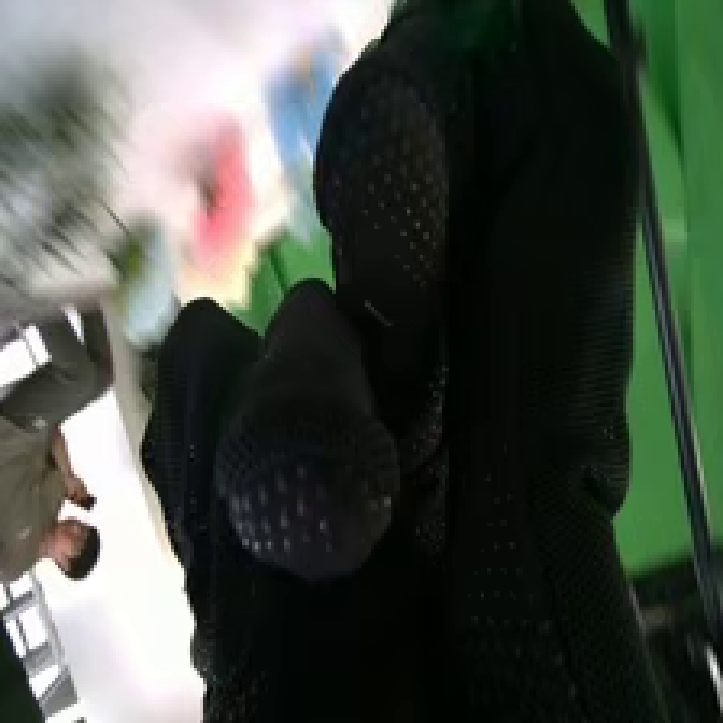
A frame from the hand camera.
What distance is point (x=91, y=334) from the camera at? Round it.
Maybe 216 cm.

How far off is point (x=153, y=150) from whoever took this picture? Round it.
19 cm, roughly.

What is the depth value of point (x=705, y=156)? Round it.
Close to 107 cm.

Camera distance of point (x=653, y=327)? Round it.
Close to 123 cm.

Which is more close to camera, point (x=82, y=624) or point (x=705, y=301)?
That would be point (x=705, y=301).

Camera-to-point (x=311, y=98) range? Round it.
Point (x=311, y=98) sits about 20 cm away.

